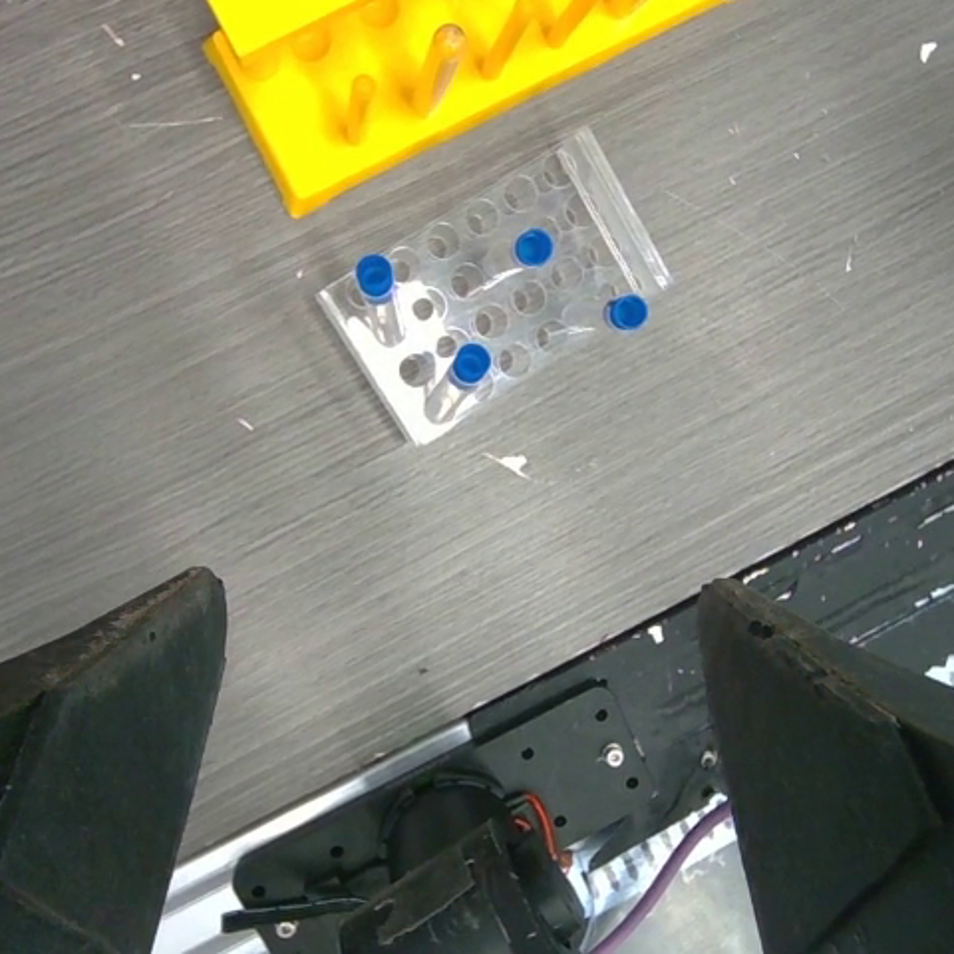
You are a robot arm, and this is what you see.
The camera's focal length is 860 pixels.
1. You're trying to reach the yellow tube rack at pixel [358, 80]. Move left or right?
left
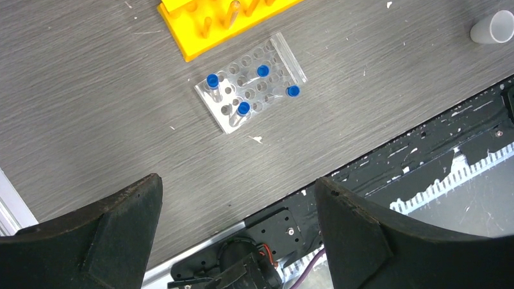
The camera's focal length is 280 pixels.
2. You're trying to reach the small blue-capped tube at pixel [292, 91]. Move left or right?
right
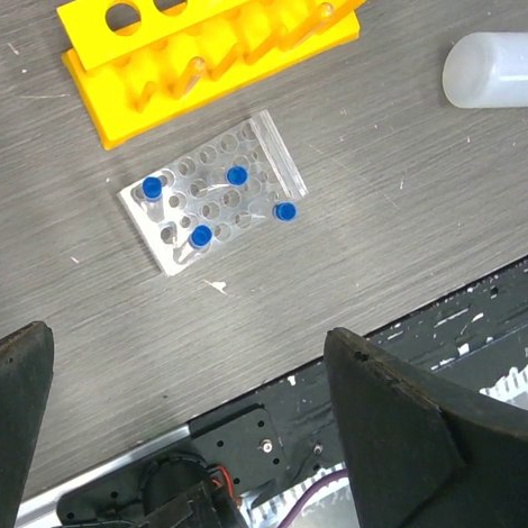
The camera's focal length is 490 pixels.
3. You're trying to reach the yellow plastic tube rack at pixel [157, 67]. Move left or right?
left
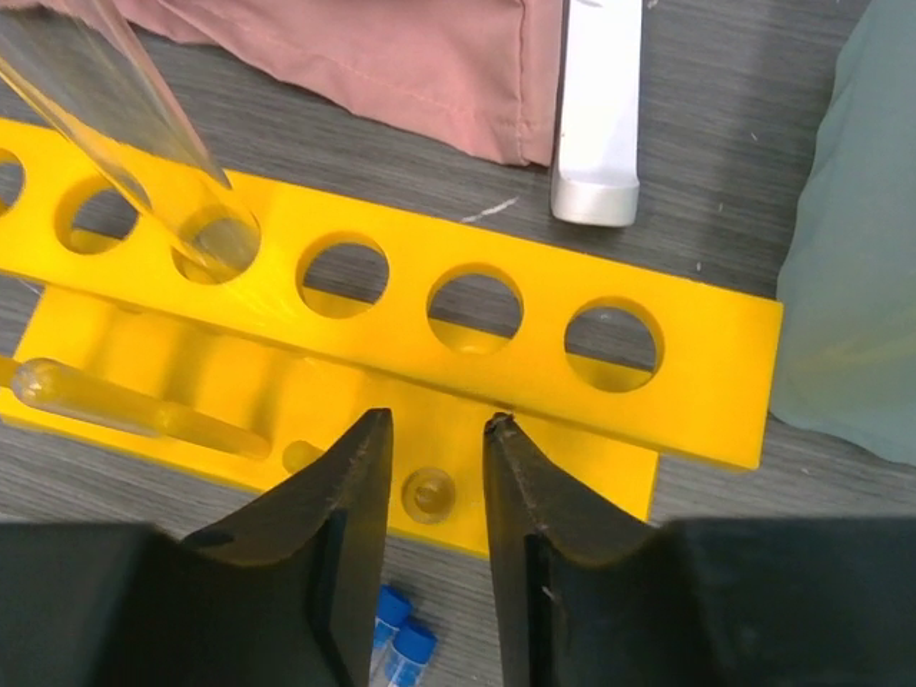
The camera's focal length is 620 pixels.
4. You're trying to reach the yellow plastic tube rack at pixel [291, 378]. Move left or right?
left
